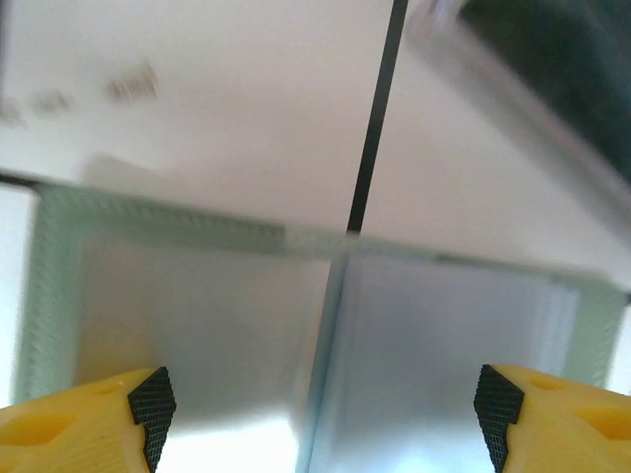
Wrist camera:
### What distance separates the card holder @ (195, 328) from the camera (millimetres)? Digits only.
111

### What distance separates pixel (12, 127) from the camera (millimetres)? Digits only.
102

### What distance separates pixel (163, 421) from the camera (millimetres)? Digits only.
90

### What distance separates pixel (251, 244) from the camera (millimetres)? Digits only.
110

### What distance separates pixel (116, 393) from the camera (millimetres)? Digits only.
75

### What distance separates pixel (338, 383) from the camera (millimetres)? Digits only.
116

